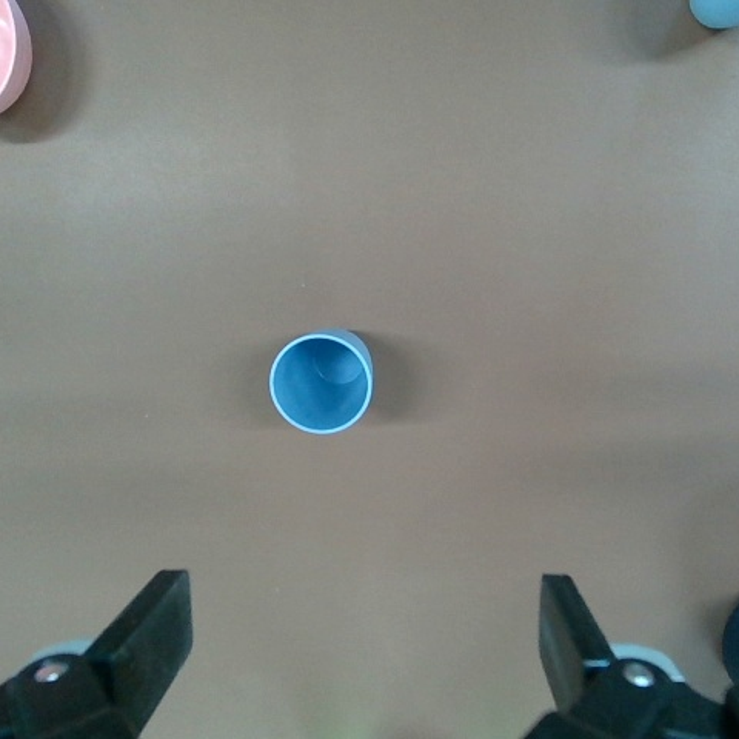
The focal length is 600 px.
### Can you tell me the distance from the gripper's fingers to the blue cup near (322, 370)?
My estimate: 0.394 metres.

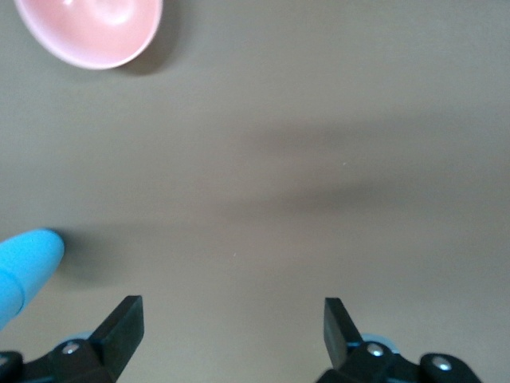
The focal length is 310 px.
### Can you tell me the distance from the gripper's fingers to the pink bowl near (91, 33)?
My estimate: 0.338 metres.

